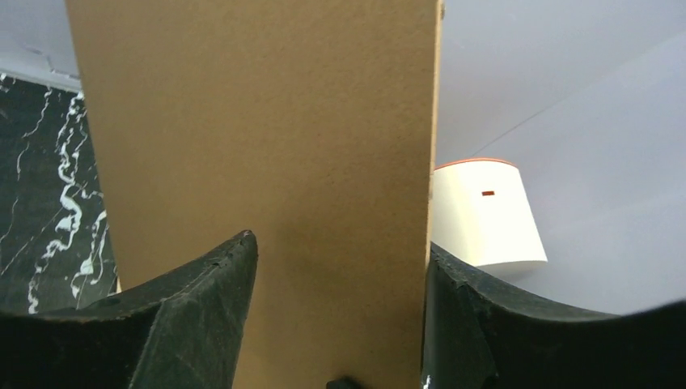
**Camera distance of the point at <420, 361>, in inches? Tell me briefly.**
From the viewpoint of this photo, the point at <420, 361> is 5.0 inches away.

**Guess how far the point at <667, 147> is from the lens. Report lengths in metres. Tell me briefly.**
The point at <667, 147> sits 0.545 metres from the camera.

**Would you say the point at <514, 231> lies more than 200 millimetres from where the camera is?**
Yes.

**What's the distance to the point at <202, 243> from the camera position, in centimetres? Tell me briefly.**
From the viewpoint of this photo, the point at <202, 243> is 17.8 centimetres away.

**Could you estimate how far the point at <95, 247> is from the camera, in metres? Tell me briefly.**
The point at <95, 247> has a depth from the camera of 0.440 metres.

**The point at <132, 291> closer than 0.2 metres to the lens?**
Yes.

